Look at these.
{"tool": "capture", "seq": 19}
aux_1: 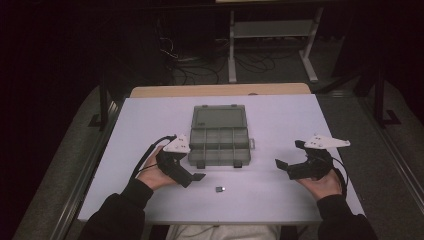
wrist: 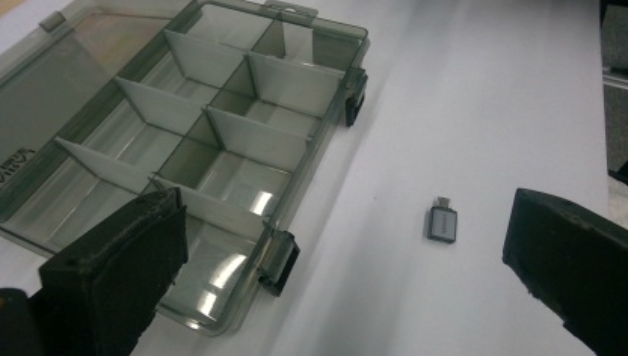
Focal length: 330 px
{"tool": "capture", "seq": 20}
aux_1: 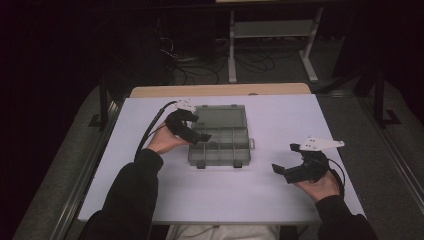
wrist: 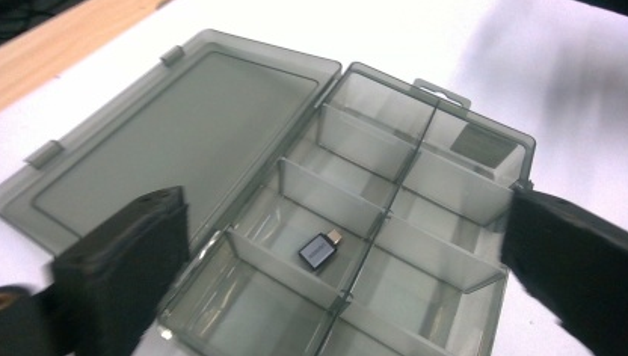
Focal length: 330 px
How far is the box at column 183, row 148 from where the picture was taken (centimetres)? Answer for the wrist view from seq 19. 17.5
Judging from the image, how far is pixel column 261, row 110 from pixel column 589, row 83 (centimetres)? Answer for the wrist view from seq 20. 30.5
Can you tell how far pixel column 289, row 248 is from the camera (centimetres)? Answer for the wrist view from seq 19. 15.6
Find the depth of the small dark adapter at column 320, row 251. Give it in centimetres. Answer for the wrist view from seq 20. 19.1
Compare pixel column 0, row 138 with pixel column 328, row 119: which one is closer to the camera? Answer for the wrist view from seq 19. pixel column 328, row 119
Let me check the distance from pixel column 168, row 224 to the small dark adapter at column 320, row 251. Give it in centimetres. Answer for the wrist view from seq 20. 12.4
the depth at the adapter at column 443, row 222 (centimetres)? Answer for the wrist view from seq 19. 18.3
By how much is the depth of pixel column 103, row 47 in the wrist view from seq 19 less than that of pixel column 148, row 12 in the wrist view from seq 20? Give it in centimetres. 4.1
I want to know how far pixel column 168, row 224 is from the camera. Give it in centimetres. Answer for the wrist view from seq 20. 7.7
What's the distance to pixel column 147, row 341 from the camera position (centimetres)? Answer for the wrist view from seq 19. 16.1
